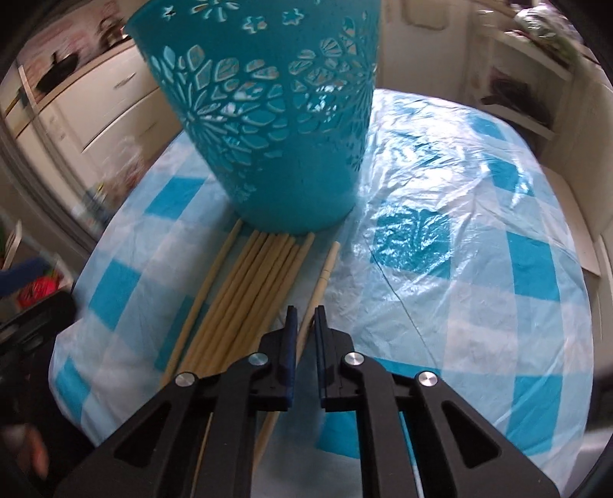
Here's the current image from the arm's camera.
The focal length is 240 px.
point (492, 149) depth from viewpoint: 20 centimetres
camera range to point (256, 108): 8 centimetres
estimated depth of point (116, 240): 19 centimetres
